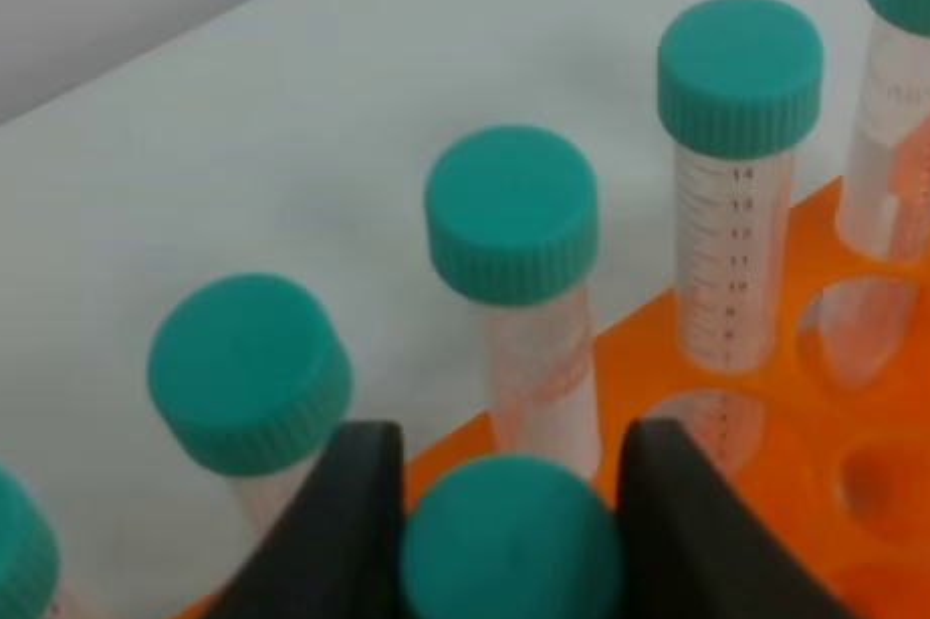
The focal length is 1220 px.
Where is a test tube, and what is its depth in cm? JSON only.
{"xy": [509, 593], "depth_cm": 10.0}
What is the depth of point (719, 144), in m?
0.13
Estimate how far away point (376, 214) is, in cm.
33.7
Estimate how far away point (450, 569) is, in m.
0.10
